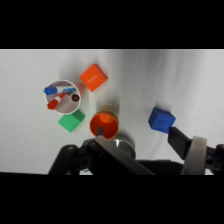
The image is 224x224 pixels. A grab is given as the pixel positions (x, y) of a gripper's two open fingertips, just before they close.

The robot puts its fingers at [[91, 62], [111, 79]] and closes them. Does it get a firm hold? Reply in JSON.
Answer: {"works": true}

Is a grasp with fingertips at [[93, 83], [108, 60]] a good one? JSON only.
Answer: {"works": false, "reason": "finger_hits_object"}

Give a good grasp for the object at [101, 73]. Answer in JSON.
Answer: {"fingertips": [[86, 66], [102, 88]]}

